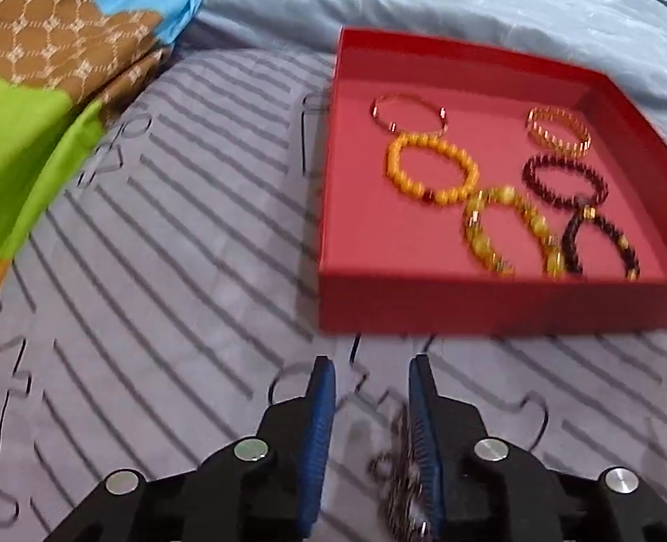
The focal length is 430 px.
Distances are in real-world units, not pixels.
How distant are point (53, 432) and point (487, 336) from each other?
0.669ft

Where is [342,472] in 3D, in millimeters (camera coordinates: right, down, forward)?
(2, 79, 155)

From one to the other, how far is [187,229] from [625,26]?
715 mm

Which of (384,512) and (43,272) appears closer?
(384,512)

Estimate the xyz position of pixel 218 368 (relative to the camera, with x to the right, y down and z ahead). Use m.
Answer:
(-0.051, 0.042, 0.180)

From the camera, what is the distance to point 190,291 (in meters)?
0.203

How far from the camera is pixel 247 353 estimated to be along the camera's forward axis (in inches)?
7.31

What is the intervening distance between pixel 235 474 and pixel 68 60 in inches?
13.85

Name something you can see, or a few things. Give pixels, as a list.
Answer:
- dark chain (406, 501)

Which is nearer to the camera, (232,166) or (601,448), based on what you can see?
(601,448)

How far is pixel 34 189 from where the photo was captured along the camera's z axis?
251 millimetres

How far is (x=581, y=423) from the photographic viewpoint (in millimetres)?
165

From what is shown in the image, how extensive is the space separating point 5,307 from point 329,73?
0.302m

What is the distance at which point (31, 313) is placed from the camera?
186 millimetres

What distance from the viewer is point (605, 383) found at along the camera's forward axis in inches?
6.94

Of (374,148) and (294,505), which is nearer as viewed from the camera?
(294,505)

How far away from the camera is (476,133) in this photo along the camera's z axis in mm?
295

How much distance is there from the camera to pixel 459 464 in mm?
76
